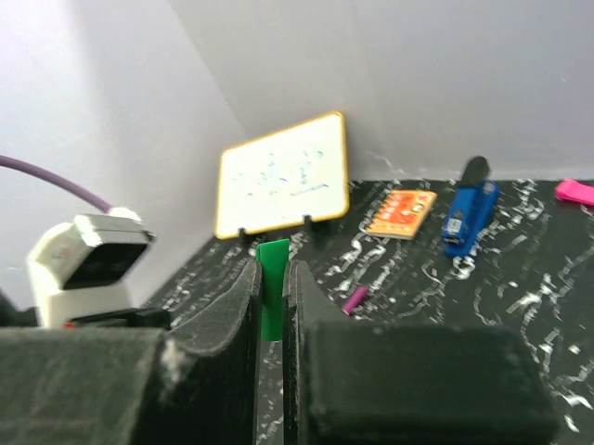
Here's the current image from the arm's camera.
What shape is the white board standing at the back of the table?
Rectangular with rounded corners
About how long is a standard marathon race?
About 42.2 kilometres
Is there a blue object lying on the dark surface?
Yes, there is.
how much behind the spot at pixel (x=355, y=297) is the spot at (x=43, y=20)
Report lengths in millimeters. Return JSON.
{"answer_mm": 142}
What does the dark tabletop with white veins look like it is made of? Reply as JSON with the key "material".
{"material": "marble or a marble-look surface"}
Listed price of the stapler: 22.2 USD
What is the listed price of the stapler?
The stapler is listed at 22.2 USD.
